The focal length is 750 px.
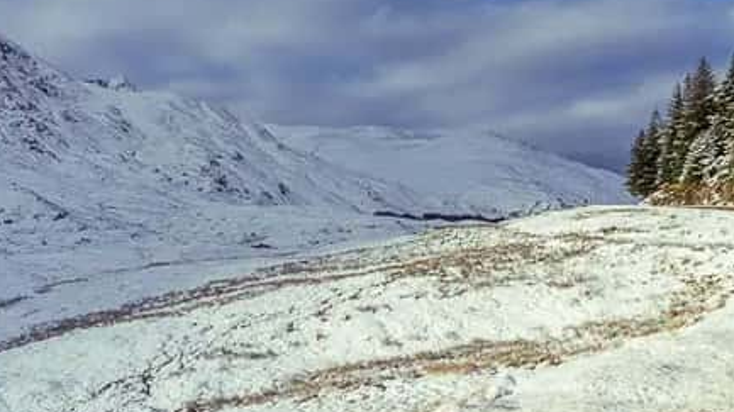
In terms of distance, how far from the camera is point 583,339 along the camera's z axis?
52.6 ft

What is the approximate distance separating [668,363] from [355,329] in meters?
10.0

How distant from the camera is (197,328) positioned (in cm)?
2295

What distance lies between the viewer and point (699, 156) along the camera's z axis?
216ft

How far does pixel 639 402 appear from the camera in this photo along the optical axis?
9.44 metres

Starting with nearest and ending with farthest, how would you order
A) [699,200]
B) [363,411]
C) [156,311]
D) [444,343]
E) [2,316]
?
[363,411], [444,343], [156,311], [2,316], [699,200]

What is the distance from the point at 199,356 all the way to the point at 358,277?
8.57m

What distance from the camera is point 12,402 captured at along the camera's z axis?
19.1 m

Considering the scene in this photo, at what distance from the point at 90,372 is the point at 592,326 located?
13139mm

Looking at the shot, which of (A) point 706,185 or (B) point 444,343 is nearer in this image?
(B) point 444,343

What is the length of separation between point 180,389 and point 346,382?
4.72m

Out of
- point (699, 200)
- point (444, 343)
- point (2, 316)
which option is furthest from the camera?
point (699, 200)

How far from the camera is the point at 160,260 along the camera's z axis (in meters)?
58.2

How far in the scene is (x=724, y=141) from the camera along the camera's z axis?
2495 inches

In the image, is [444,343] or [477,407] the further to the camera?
[444,343]

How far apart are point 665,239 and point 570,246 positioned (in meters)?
3.06

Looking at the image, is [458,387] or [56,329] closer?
[458,387]

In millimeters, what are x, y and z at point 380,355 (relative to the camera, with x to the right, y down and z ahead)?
(301, 3559, 18202)

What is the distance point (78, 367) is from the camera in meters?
21.0

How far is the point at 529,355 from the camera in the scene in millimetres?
15158

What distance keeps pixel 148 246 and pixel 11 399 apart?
51750 mm

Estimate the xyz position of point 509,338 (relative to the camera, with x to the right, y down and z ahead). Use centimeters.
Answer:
(330, 307, 1789)

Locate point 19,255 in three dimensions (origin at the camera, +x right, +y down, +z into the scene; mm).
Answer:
(-29591, 4184, 62262)
